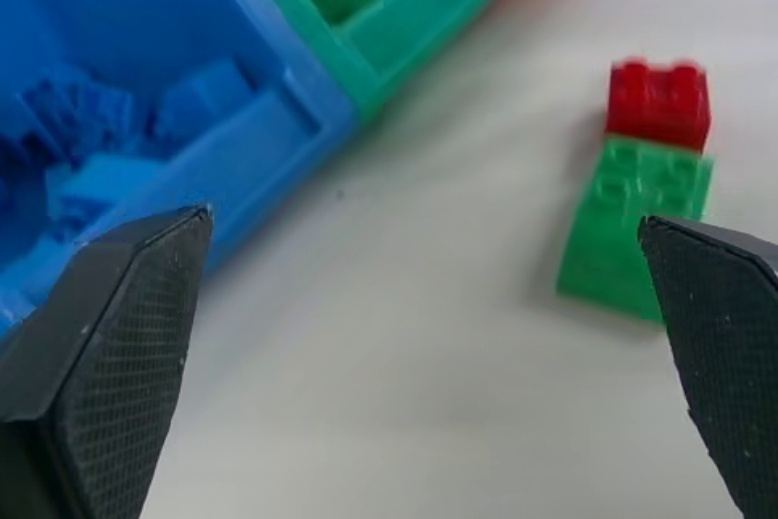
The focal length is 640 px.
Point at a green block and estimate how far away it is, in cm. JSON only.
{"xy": [643, 178], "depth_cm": 18.5}
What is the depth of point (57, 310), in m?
0.066
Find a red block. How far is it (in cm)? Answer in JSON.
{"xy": [657, 102], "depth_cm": 21.5}
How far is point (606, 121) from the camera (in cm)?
22.2
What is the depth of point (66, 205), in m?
0.203
